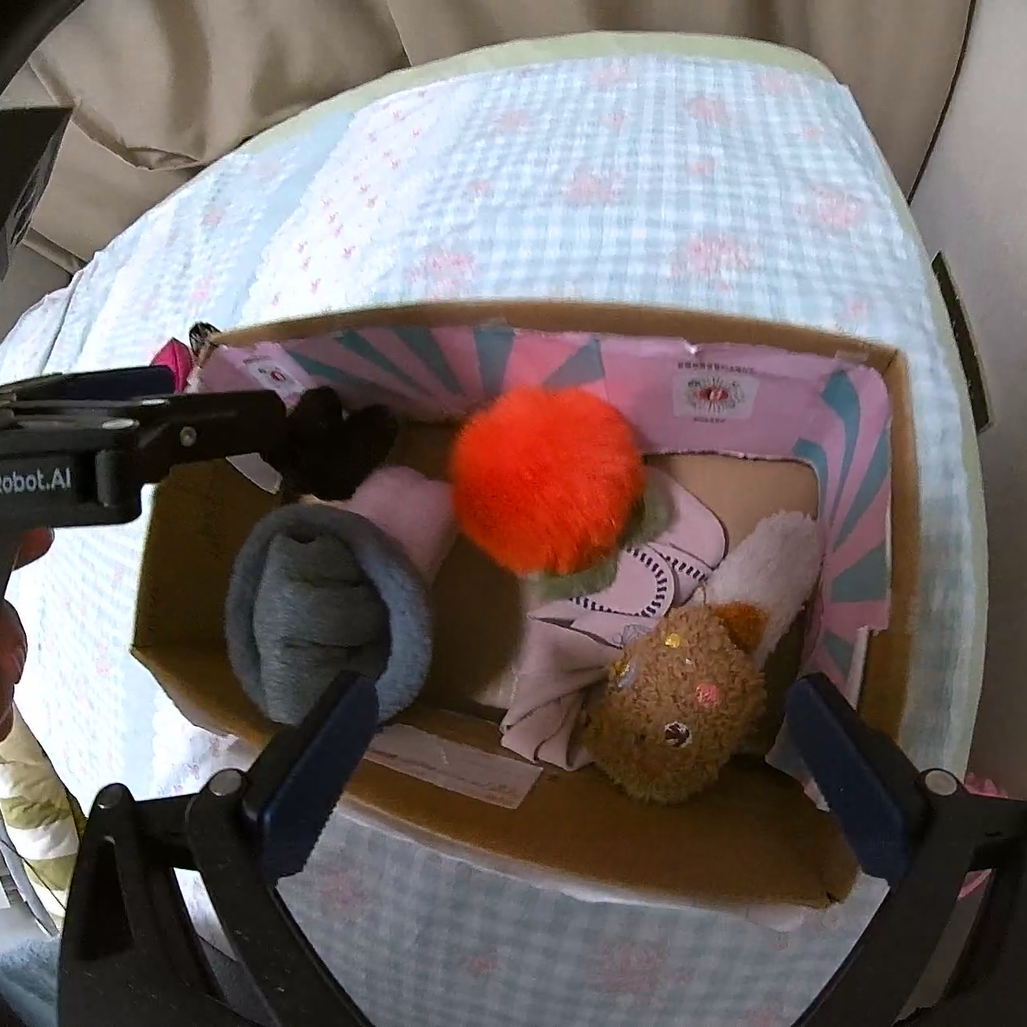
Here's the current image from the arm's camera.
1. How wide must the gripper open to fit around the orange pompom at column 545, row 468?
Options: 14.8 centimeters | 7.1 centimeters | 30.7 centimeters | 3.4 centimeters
7.1 centimeters
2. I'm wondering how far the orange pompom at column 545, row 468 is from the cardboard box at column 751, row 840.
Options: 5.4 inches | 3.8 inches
5.4 inches
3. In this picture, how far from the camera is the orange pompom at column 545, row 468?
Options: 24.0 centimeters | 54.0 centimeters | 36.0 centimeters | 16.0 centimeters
16.0 centimeters
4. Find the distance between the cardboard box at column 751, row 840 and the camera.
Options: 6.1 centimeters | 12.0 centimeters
12.0 centimeters
